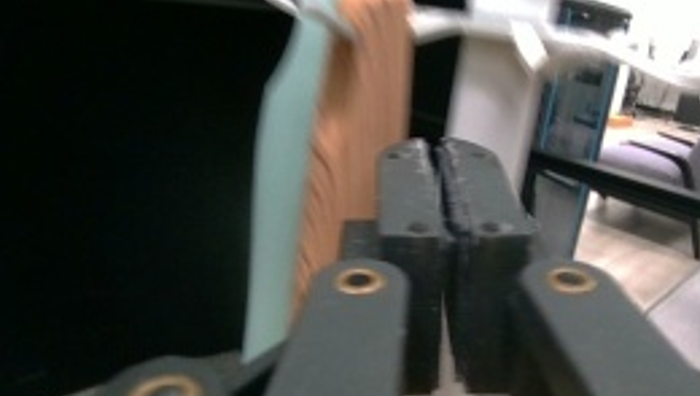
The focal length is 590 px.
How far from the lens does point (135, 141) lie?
1173 mm

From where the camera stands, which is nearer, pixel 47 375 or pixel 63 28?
pixel 63 28

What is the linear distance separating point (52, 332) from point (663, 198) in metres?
1.188

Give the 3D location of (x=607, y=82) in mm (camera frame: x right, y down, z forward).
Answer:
(841, -378, 1832)

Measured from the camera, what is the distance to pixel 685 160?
274.9 cm

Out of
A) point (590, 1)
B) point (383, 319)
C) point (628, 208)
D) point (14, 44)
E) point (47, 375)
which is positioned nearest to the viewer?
point (383, 319)

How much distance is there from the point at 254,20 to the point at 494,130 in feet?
3.928

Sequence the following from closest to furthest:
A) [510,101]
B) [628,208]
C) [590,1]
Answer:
[510,101], [590,1], [628,208]

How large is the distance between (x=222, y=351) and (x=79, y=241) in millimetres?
490

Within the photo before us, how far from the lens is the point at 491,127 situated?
123mm

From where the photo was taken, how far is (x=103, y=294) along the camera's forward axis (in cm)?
124.6

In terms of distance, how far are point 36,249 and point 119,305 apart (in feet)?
0.727

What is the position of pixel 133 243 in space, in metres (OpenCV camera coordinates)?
(-0.441, 0.092, 1.245)

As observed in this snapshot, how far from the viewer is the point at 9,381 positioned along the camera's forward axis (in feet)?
3.898

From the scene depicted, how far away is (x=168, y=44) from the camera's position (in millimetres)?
1145

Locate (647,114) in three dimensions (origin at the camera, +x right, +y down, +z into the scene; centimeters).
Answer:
(248.1, -69.4, 465.4)

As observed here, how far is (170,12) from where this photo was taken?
1.124 meters

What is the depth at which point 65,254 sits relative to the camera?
116.6cm

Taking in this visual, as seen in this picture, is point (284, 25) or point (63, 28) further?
point (284, 25)

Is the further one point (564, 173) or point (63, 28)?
point (564, 173)

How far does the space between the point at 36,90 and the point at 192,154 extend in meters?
0.321

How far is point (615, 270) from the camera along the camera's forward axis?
8.528 feet

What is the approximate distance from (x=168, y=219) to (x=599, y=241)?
2.366 metres
